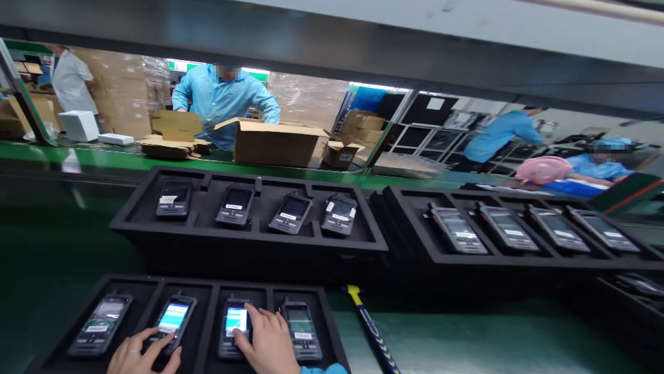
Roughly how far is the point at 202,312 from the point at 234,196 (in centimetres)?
30.6

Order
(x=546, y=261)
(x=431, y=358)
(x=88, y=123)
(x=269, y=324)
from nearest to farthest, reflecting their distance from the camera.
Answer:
(x=269, y=324) → (x=431, y=358) → (x=546, y=261) → (x=88, y=123)

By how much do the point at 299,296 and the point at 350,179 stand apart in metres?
1.263

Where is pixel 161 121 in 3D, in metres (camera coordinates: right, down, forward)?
(-1.043, -0.565, 1.145)

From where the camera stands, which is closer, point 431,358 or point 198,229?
point 198,229

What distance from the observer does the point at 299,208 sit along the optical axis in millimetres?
441

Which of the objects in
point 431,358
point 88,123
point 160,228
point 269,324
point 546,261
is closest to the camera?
point 160,228

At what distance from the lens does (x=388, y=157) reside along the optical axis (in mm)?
1854

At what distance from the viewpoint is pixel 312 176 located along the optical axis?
1.564 metres

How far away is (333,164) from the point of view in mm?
1680

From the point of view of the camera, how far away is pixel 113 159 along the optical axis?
109.4 centimetres

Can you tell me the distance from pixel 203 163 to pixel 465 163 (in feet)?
14.766

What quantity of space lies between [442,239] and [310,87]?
352.6 centimetres

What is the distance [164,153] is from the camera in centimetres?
105.4

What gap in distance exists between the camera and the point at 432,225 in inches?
20.23

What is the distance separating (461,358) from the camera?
1.644ft

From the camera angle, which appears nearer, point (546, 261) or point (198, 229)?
point (198, 229)

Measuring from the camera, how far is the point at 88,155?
1.051m

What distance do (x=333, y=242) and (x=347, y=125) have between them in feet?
14.336

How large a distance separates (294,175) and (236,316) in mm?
1238

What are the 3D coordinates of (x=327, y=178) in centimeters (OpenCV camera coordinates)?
(-4.0, -7.7, 167.0)

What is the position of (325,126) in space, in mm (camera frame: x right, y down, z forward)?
(-131, -1226, 3624)
